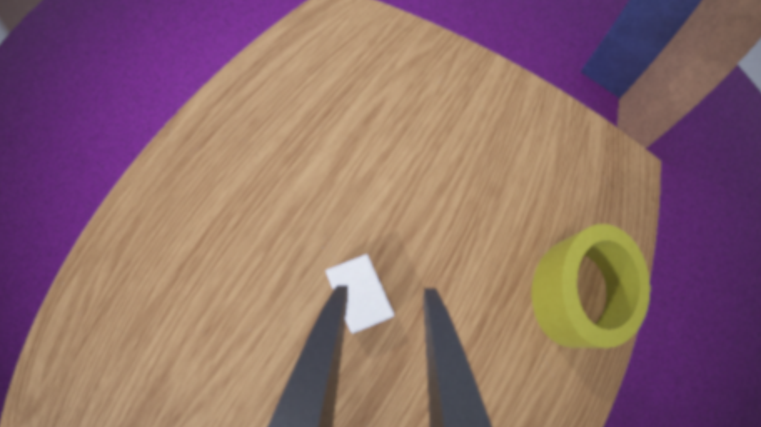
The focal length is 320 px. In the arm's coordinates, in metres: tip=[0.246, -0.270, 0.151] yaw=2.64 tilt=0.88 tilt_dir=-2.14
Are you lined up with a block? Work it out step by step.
Block: at (361, 292)
Spot straight below the gripper: (372, 305)
Error right in the image ≈ -0.008 m
Error up in the image ≈ 0.009 m
Image right, in the arm's axes = (cos(yaw), sin(yaw)) = (cos(2.64), sin(2.64)) = (-0.877, 0.481)
Image up, in the arm's axes = (-sin(yaw), cos(yaw)) = (-0.481, -0.877)
Move = error right * image right + error up * image up = -0.008 * (-0.877, 0.481) + 0.009 * (-0.481, -0.877) = (0.003, -0.012) m
Target = tip + move = (0.246, -0.270) + (0.003, -0.012) = (0.249, -0.282) m
Distance to move = sqrt(0.003^2 + (-0.012)^2) = 0.012 m
Lined up (within 0.02 m)? 0.012 < 0.02, so yes
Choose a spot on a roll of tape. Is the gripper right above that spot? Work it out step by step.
Roll of tape: at (619, 289)
Spot straight below the gripper: (372, 305)
Error right in the image ≈ 0.228 m
Error up in the image ≈ 0.001 m
Image right, in the arm's axes = (cos(yaw), sin(yaw)) = (cos(2.64), sin(2.64)) = (-0.877, 0.481)
Image up, in the arm's axes = (-sin(yaw), cos(yaw)) = (-0.481, -0.877)
Move = error right * image right + error up * image up = 0.228 * (-0.877, 0.481) + 0.001 * (-0.481, -0.877) = (-0.200, 0.109) m
Target = tip + move = (0.246, -0.270) + (-0.200, 0.109) = (0.046, -0.161) m
Distance to move = sqrt((-0.200)^2 + 0.109^2) = 0.228 m
Lined up (within 0.02 m)? 0.228 >= 0.02, so no
